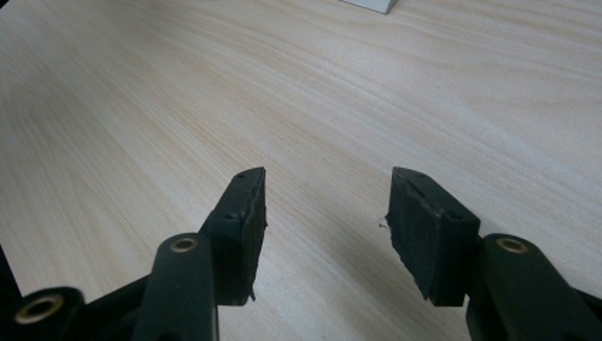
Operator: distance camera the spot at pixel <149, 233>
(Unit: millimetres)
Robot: 179 mm
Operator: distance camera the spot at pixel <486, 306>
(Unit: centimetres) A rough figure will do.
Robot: 6 cm
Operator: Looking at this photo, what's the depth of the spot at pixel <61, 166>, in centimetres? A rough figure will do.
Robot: 23 cm
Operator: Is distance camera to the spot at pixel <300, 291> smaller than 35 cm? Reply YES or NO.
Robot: YES
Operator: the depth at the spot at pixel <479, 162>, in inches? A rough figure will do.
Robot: 5 in
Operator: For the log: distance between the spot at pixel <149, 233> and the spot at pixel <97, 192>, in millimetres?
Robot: 59 mm
